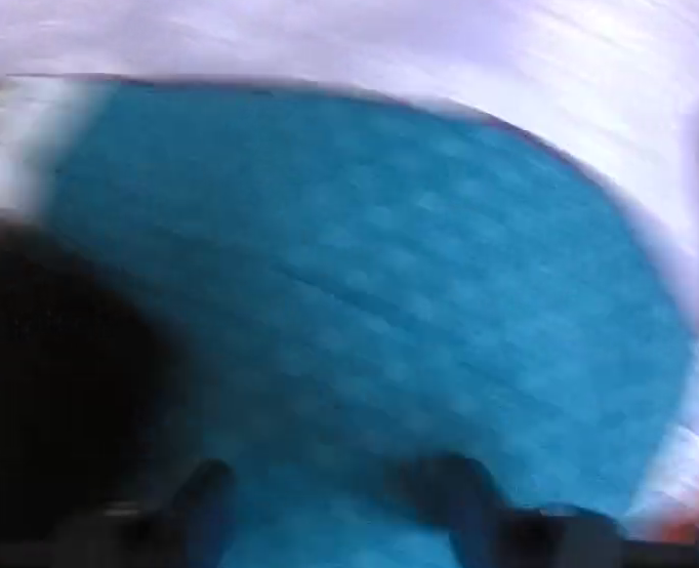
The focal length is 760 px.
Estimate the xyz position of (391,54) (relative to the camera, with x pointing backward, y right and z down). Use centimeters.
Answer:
(-21.7, 1.2, -6.7)

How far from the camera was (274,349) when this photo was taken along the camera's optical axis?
0.175m

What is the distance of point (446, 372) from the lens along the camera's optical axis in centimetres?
16.7

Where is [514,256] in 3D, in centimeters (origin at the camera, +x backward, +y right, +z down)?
(-17.8, 3.9, -0.7)

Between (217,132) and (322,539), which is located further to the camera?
(217,132)

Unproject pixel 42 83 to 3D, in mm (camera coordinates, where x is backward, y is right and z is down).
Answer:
(-273, -118, -78)

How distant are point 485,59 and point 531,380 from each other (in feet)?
0.306

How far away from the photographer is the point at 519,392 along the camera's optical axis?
0.554ft

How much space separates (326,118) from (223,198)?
1.38 inches

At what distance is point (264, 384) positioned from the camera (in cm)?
17.2

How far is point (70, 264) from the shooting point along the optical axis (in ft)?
0.676

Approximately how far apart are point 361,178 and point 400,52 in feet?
0.166

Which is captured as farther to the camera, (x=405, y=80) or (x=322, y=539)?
(x=405, y=80)

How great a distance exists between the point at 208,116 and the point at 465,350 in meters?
0.105

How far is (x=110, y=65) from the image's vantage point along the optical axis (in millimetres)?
262

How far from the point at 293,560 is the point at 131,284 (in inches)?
3.33

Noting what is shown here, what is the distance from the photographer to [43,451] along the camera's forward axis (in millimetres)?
184

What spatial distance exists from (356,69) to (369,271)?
0.235 ft

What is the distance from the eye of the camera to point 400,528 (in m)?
0.157

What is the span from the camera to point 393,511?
0.158m

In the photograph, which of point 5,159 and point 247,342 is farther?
point 5,159
